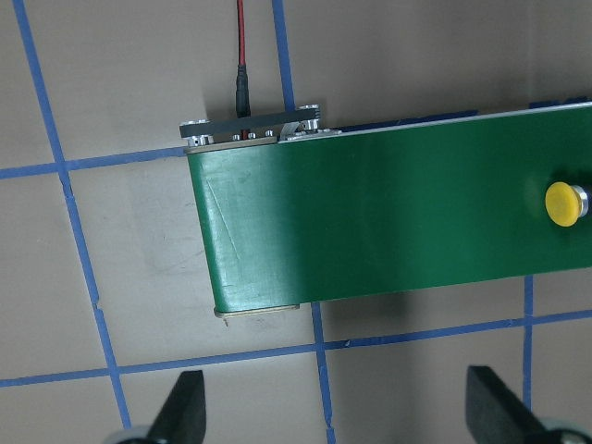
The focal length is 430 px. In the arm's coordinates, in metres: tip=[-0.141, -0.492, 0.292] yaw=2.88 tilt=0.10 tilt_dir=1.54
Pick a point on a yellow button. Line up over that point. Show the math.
Yellow button: at (561, 199)
Where the gripper would land: (307, 233)
Offset right in the image ≈ 0.217 m
Offset up in the image ≈ 0.028 m
Image right, in the arm's axes = (cos(yaw), sin(yaw)) = (cos(2.88), sin(2.88)) = (-0.966, 0.259)
Image up, in the arm's axes = (-sin(yaw), cos(yaw)) = (-0.259, -0.966)
Move = offset right × image right + offset up × image up = 0.217 × (-0.966, 0.259) + 0.028 × (-0.259, -0.966) = (-0.217, 0.029) m
Target = tip + move = (-0.141, -0.492) + (-0.217, 0.029) = (-0.358, -0.463) m
Length of the move = √((-0.217)² + 0.029²) = 0.219 m
Lined up before the move (within 0.02 m)? 0.219 ≥ 0.02, so no
